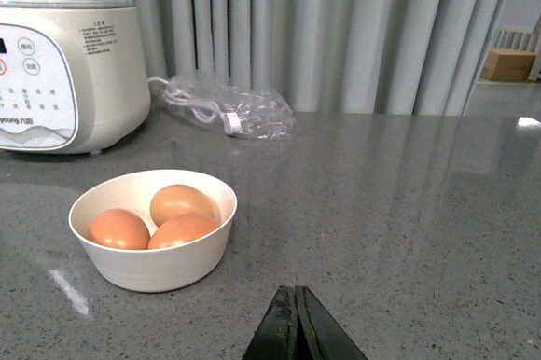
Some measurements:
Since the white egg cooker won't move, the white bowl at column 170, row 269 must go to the left in the image to meet it.
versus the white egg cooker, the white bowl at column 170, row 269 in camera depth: closer
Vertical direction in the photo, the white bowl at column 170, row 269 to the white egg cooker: up.
